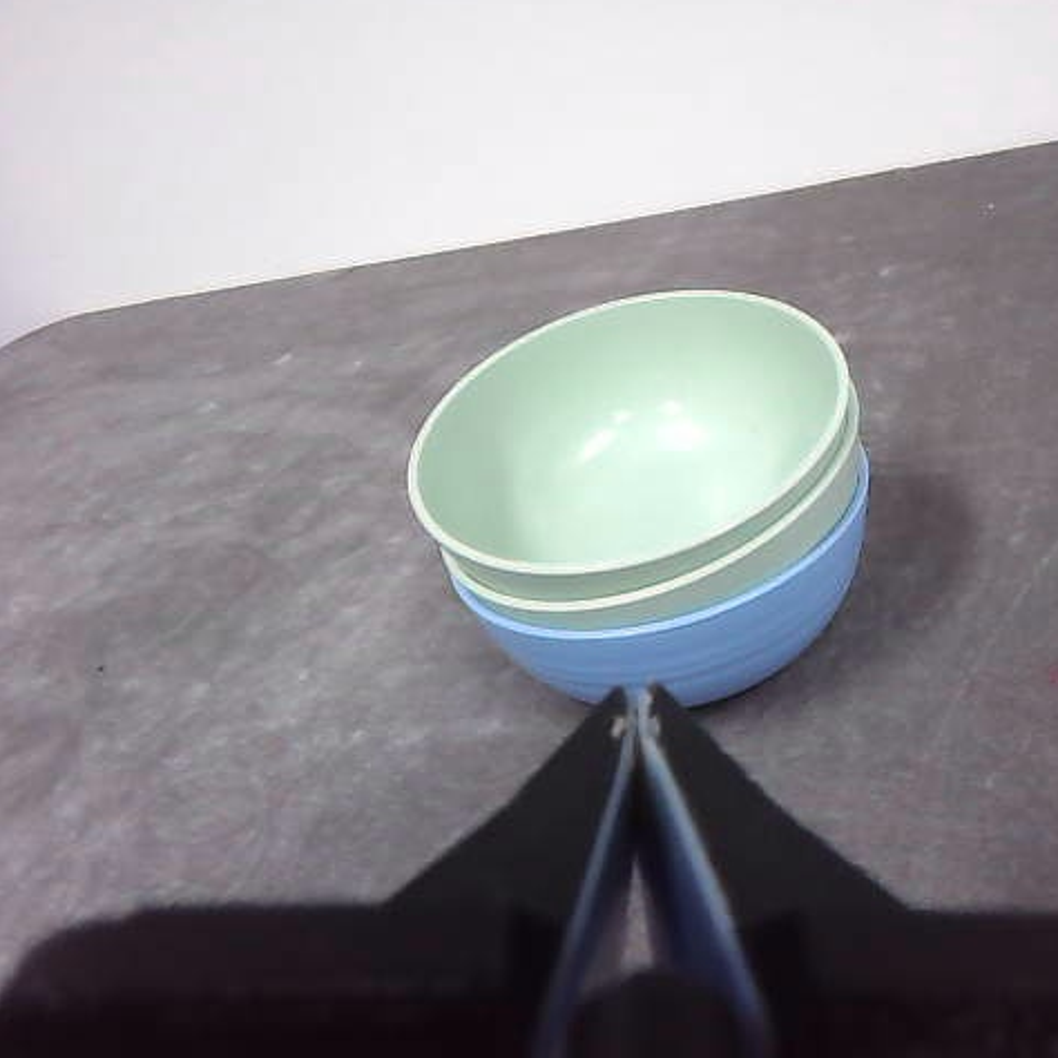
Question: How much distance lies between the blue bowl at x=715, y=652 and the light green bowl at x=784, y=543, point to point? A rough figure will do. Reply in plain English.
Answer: The distance separating the blue bowl at x=715, y=652 and the light green bowl at x=784, y=543 is roughly 36 mm.

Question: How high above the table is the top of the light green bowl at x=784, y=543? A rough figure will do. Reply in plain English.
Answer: The top of the light green bowl at x=784, y=543 is 68 mm above the table.

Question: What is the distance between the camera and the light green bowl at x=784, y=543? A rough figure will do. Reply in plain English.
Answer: Looking through the camera, the light green bowl at x=784, y=543 is about 266 mm away.

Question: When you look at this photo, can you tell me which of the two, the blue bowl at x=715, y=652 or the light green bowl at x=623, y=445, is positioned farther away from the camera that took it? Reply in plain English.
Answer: Between the blue bowl at x=715, y=652 and the light green bowl at x=623, y=445, the one lying at greater depth is the light green bowl.

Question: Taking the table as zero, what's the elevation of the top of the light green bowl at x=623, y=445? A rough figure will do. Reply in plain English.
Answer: The top of the light green bowl at x=623, y=445 is 93 mm above the table.

